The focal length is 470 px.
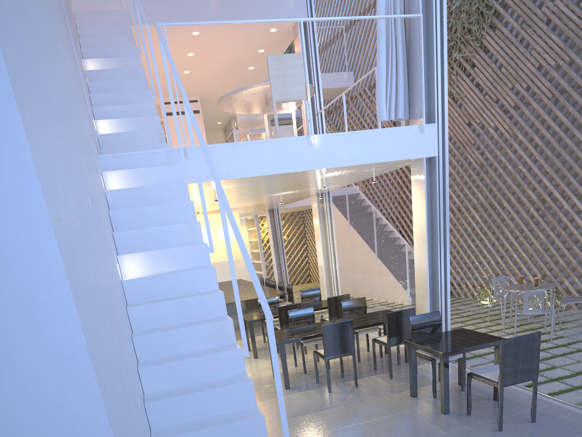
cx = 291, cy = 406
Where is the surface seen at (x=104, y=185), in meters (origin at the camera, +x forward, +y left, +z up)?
(2.17, 0.87, 1.02)

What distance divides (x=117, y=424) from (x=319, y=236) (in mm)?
4084

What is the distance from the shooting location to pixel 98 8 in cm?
349

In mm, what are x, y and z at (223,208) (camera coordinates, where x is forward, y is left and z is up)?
(1527, 222, 646)

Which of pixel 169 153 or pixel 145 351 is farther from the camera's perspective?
pixel 169 153

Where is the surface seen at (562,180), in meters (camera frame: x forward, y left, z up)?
(3.82, -2.21, 1.84)

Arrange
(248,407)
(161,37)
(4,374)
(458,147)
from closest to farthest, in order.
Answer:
(4,374), (248,407), (161,37), (458,147)

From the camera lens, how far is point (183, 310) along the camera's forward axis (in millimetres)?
1787

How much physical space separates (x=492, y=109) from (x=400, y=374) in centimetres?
300

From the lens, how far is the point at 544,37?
364cm

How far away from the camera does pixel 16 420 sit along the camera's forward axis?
27.7 inches

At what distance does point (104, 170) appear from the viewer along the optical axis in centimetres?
224

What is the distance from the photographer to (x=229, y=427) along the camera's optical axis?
1507 mm

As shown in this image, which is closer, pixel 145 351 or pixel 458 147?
pixel 145 351

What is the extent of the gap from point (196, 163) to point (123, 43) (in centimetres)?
220

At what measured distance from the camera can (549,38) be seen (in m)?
3.61

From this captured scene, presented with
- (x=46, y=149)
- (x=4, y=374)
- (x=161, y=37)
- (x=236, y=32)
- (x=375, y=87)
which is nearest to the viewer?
(x=4, y=374)

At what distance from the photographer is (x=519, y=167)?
4.12 meters

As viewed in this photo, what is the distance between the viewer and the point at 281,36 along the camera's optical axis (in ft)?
13.7

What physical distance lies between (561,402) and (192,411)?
1790 mm

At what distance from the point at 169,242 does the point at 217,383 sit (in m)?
0.78

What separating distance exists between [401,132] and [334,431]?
1708 millimetres
